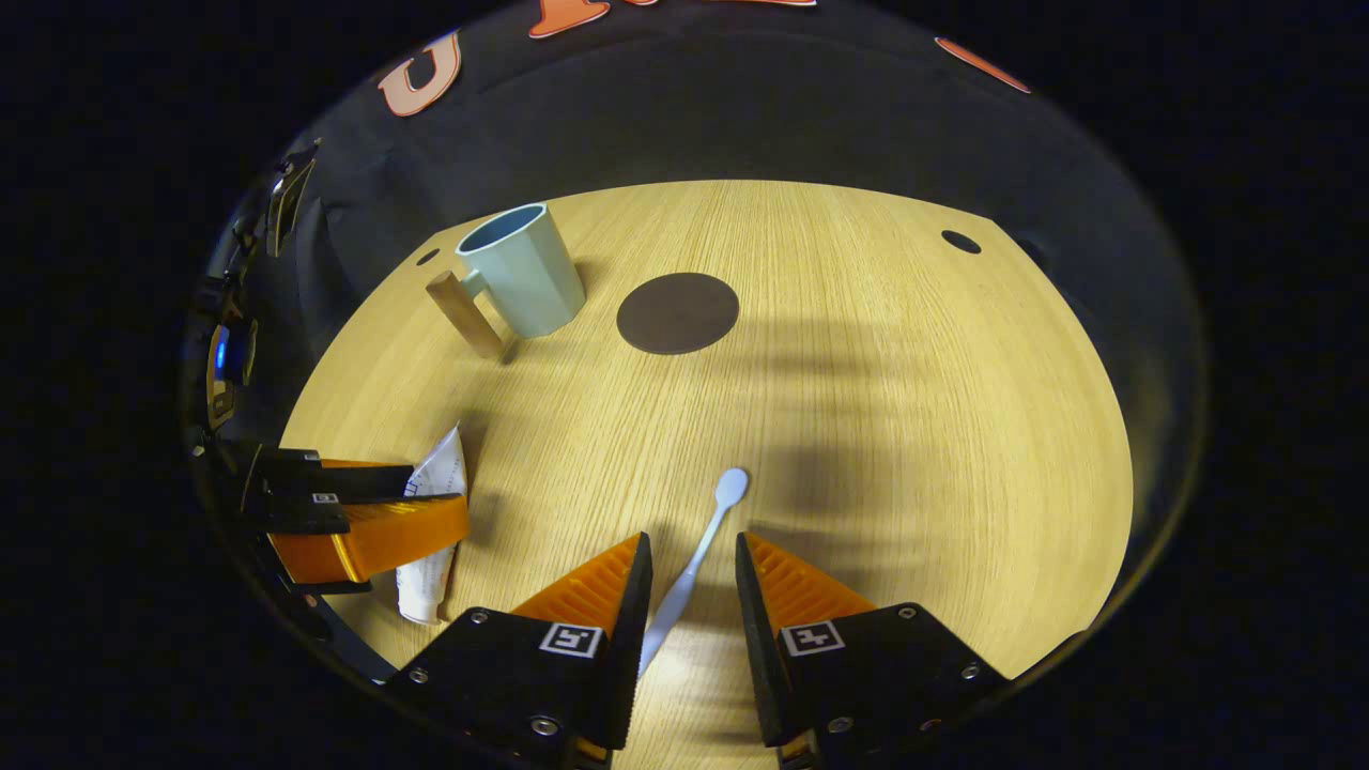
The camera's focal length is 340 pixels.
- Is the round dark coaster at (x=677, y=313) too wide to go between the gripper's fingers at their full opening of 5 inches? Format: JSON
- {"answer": false}
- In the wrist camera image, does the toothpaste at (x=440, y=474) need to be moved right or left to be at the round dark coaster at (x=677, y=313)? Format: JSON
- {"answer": "right"}
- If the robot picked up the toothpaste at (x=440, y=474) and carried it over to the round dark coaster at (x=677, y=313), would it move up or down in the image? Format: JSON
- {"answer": "up"}
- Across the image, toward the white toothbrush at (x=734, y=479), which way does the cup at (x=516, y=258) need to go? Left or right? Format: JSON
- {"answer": "right"}
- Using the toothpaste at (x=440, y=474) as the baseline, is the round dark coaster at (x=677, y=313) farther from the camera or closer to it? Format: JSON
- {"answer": "farther"}
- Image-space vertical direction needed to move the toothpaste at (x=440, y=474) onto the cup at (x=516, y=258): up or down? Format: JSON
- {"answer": "up"}
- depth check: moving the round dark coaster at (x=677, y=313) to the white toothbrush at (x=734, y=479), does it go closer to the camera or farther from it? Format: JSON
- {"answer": "closer"}
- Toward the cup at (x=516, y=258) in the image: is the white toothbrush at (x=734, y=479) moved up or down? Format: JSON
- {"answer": "up"}
